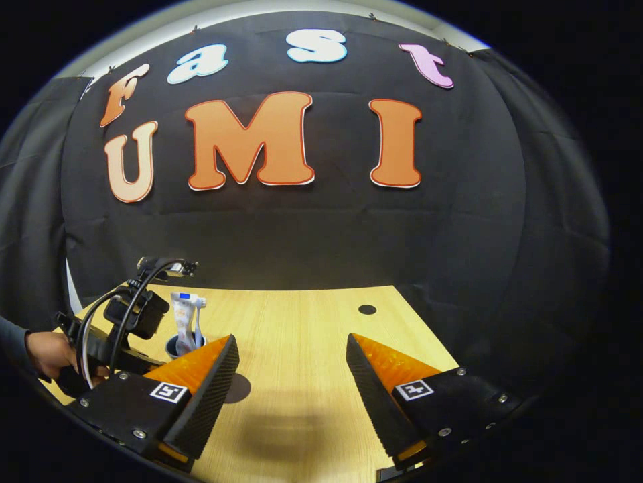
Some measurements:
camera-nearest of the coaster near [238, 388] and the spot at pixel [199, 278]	the coaster near [238, 388]
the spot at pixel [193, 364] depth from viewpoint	8.6 centimeters
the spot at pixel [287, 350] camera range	39.6 centimeters
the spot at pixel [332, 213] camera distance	58.1 centimeters
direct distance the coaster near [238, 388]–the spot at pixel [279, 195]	51.9 centimeters
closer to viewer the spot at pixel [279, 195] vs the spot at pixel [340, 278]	the spot at pixel [279, 195]
